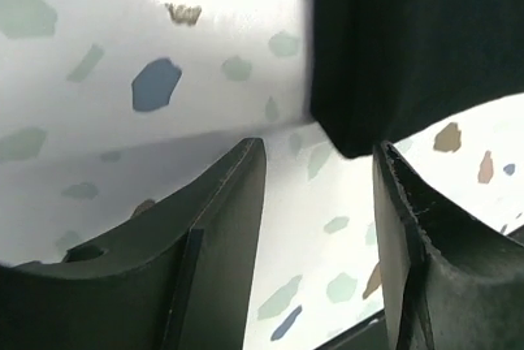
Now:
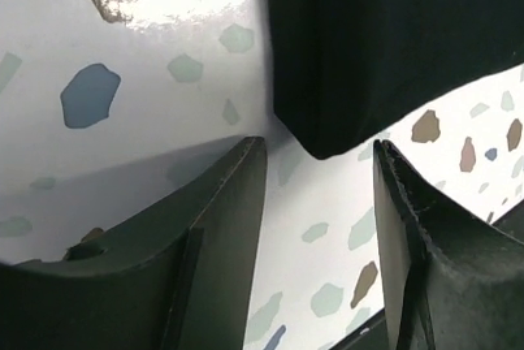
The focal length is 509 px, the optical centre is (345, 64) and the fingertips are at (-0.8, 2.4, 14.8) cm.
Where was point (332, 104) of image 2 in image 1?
[361, 111]
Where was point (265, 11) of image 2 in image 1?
[311, 22]
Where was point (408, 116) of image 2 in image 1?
[432, 126]
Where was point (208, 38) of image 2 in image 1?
[259, 43]
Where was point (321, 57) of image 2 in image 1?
[356, 68]
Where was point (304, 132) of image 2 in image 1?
[336, 132]
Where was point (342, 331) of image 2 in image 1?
[353, 318]
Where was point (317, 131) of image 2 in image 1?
[347, 133]
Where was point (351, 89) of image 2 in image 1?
[380, 98]
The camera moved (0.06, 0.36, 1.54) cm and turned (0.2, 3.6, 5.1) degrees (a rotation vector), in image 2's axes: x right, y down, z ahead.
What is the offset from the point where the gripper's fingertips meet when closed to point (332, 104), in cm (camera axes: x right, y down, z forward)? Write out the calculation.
In image 1: (361, 111)
Lens distortion: small
Corrected for the turn = (361, 111) rotated by (-0.2, -3.6, -5.1) degrees = (333, 113)
Parallax in y = 113 - 104 = 9 px, too small to triangulate
Depth by eye ≈ 15.1 cm
Right of the camera = (x - centre x) · depth / focal length = (332 - 345) · 15.1 / 509 = -0.4 cm
Down from the camera = (y - centre y) · depth / focal length = (104 - 64) · 15.1 / 509 = 1.2 cm
From the fingertips = (right, down, depth) - fingertips = (-0.4, 1.2, 15.1) - (-0.8, 2.4, 14.8) = (0.4, -1.2, 0.3) cm
Would closing now pinch that exact spot? maybe
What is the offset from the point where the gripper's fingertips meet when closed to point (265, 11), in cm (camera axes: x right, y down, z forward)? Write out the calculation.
In image 1: (311, 22)
Lens distortion: small
Corrected for the turn = (311, 22) rotated by (-0.2, -3.6, -5.1) degrees = (275, 28)
Parallax in y = 28 - 11 = 17 px
Pixels from centre = 28 - 64 = -36 px
Depth = (focal length · move down - pixels from centre · move ahead) / parallax = (509 · 0.36 - (-36) · 1.54) / 17 = (183.24 - (-55.44)) / 17 = 238.68 / 17 = 14.0 cm
Right of the camera = (x - centre x) · depth / focal length = (265 - 345) · 14.0 / 509 = -2.2 cm
Down from the camera = (y - centre y) · depth / focal length = (11 - 64) · 14.0 / 509 = -1.5 cm
From the fingertips = (right, down, depth) - fingertips = (-2.2, -1.5, 14.0) - (-0.8, 2.4, 14.8) = (-1.4, -3.9, -0.8) cm
Would closing now pinch that exact spot? no
